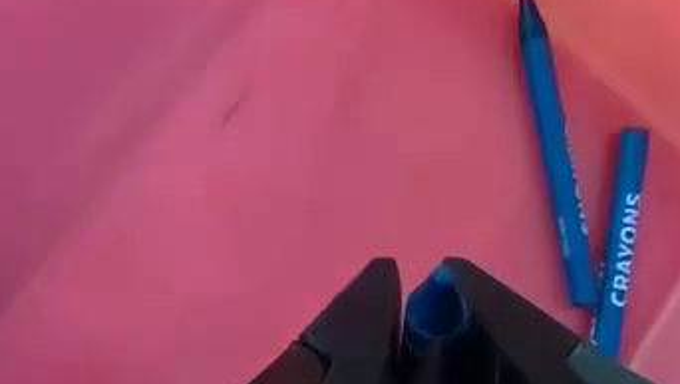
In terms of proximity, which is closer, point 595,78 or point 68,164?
point 68,164

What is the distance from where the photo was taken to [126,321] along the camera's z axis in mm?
160

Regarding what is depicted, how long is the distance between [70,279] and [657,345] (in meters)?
0.160

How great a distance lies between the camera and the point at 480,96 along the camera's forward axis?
0.580 ft

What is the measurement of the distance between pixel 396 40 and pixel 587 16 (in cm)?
5.2

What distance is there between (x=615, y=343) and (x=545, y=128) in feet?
0.203

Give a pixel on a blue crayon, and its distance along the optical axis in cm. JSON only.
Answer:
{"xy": [428, 307], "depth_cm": 9.4}

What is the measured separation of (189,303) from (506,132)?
96 mm

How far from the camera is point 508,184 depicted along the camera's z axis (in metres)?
0.177

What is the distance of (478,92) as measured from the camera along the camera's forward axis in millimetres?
177

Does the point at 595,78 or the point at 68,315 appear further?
the point at 595,78

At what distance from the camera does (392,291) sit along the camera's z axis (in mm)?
91

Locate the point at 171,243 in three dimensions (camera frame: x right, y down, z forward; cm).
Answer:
(-4.1, 1.3, 16.3)

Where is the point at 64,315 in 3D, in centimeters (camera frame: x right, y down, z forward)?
(-6.6, 3.0, 15.8)

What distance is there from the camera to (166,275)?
0.532 ft

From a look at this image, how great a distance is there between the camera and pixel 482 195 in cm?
17.6

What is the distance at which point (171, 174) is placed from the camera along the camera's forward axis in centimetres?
16.3
